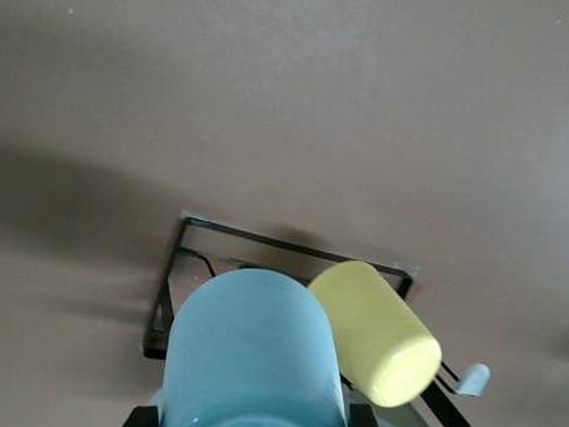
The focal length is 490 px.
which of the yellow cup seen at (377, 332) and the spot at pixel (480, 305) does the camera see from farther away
the spot at pixel (480, 305)

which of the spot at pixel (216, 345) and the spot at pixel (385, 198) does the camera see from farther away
the spot at pixel (385, 198)

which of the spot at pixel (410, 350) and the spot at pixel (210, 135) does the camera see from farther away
the spot at pixel (210, 135)

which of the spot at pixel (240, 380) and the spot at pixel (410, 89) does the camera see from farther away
the spot at pixel (410, 89)

